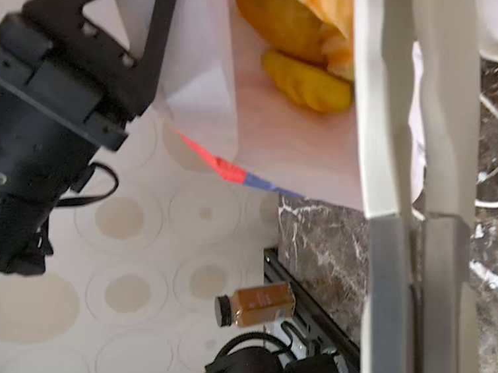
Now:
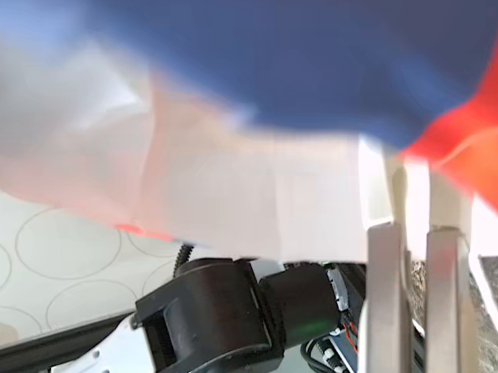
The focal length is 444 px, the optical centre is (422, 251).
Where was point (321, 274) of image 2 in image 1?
[329, 359]
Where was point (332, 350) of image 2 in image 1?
out of view
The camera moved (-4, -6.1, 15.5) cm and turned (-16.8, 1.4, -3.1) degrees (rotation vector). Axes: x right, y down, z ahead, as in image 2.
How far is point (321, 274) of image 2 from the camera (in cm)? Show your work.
Same point in image 1: (329, 359)
Lens distortion: small, but non-square pixels can throw off triangulation
Depth by eye ≈ 37.7 cm
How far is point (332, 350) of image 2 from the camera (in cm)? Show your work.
Same point in image 1: out of view, so can't triangulate
Depth by eye ≈ 42.6 cm
